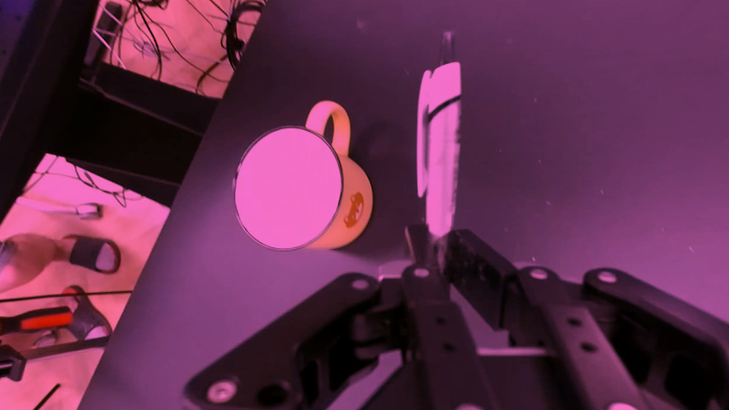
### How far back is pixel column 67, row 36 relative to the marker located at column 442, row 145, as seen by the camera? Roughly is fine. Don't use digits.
Twenty-three centimetres

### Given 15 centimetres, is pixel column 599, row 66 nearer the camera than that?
No

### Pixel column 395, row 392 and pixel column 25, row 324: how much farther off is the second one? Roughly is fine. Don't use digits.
One hundred twenty-six centimetres

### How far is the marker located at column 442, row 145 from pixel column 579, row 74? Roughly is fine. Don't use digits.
Twenty-six centimetres

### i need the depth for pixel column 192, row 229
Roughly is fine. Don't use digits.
Forty-seven centimetres

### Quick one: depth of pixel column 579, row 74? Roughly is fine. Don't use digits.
Thirty-five centimetres

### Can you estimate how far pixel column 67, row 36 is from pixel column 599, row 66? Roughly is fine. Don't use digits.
Forty-five centimetres

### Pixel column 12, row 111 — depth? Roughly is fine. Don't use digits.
Thirty-six centimetres

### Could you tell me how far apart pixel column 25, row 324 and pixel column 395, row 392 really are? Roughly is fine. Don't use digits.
One hundred sixty-eight centimetres

